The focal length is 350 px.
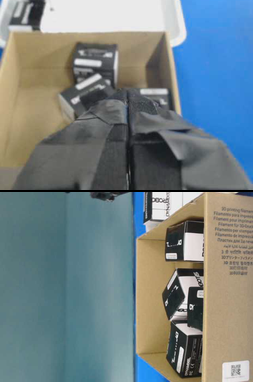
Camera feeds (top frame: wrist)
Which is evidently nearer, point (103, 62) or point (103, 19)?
point (103, 62)

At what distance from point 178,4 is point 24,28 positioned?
252 mm

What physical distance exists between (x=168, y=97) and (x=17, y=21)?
265mm

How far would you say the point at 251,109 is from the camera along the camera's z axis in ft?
1.629

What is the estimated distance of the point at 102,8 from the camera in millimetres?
630

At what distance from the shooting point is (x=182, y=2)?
0.647 metres

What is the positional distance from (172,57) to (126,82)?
3.61 inches

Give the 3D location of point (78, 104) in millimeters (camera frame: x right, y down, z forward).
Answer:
(-57, 11, 417)

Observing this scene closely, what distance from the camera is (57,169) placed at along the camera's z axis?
8.5 cm

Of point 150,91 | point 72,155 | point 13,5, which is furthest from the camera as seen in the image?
point 13,5

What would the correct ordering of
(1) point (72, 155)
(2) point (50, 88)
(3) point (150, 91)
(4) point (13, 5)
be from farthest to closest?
(4) point (13, 5), (2) point (50, 88), (3) point (150, 91), (1) point (72, 155)

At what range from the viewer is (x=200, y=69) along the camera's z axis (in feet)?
1.779

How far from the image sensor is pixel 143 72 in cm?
53.0

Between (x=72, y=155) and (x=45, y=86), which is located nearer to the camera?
(x=72, y=155)

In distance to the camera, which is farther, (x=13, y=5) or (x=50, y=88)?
(x=13, y=5)

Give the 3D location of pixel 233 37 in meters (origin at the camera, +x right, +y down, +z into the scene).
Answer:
(0.184, -0.099, 0.591)

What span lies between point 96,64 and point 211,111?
0.575 ft

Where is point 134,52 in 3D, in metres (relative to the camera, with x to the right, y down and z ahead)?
(0.012, -0.063, 0.512)

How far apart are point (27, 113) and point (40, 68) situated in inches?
3.31

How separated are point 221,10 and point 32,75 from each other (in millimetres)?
361

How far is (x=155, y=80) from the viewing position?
520mm

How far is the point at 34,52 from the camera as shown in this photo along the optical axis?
0.504 m

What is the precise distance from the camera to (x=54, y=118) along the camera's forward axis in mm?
474
